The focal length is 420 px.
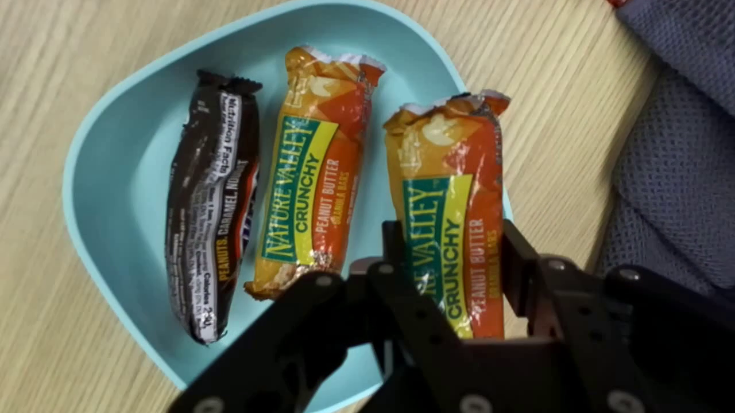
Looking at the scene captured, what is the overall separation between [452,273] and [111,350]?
0.612 ft

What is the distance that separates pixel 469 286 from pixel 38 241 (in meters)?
0.202

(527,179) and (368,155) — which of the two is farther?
(527,179)

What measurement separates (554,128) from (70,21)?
248mm

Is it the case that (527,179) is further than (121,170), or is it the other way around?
(527,179)

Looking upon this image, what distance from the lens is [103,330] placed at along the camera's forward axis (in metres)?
0.216

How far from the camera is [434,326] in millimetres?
91

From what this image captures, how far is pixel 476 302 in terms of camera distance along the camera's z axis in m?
0.150

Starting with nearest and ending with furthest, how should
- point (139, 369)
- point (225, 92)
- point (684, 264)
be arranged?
1. point (225, 92)
2. point (139, 369)
3. point (684, 264)

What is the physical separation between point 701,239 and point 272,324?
0.259 metres

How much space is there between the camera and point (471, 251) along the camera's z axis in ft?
0.483

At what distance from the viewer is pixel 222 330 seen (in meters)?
0.189

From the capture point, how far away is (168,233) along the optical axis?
0.590ft

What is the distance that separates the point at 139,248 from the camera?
0.204 metres

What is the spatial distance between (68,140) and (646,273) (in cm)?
23.7

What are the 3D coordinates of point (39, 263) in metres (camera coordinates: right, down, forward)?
(-0.161, 0.030, 0.204)

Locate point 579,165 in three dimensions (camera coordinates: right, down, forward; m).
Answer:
(0.123, -0.022, 0.248)

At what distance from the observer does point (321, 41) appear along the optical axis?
199mm

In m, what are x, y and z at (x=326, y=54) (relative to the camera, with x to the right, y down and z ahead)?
(-0.022, -0.071, 0.202)

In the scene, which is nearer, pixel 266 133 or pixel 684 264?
pixel 266 133

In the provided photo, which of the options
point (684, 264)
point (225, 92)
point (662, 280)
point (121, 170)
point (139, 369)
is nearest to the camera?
point (662, 280)

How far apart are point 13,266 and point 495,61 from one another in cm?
26.3

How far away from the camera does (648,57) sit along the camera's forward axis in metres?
0.242
